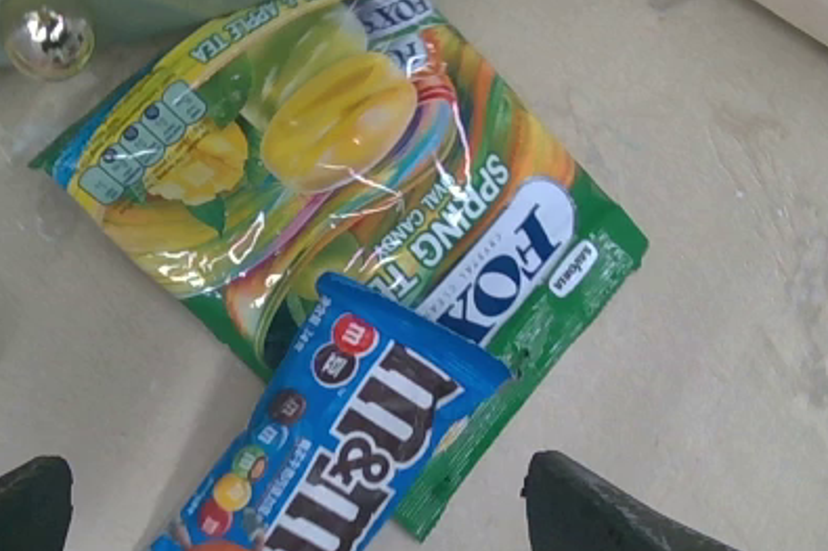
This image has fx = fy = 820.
### How much farther forward along the approach axis is the green packet located at (323, 128) than the fingertips?
[1] 40.1 centimeters
[2] 12.4 centimeters
[3] 22.3 centimeters
[4] 72.0 centimeters
2

### lateral offset of the green packet located at (323, 128) from the gripper fingers?
Right: 0.4 centimeters

